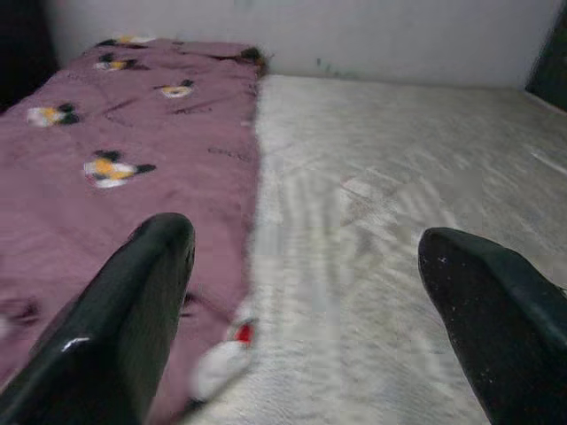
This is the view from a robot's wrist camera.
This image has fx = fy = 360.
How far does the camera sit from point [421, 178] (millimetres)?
810 mm.
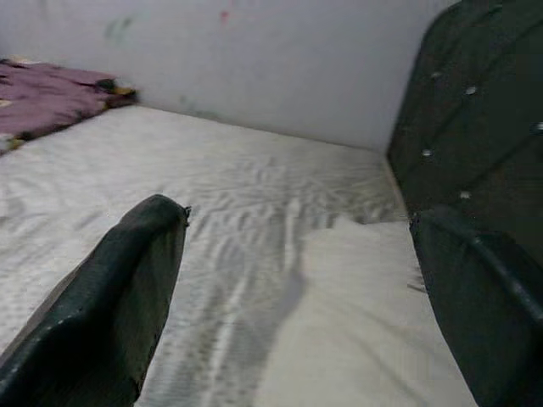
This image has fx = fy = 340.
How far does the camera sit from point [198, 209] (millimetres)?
826 mm.
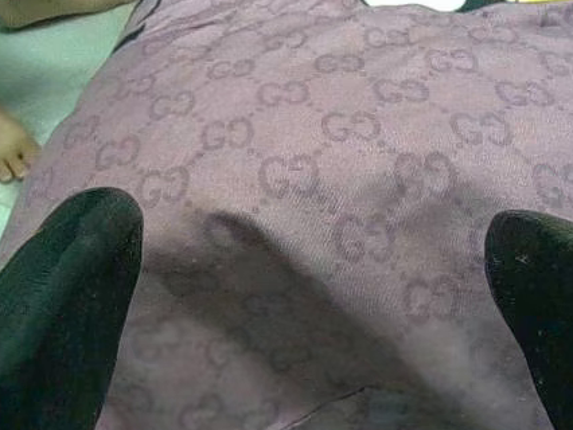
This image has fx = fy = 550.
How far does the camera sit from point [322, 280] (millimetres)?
150 mm.
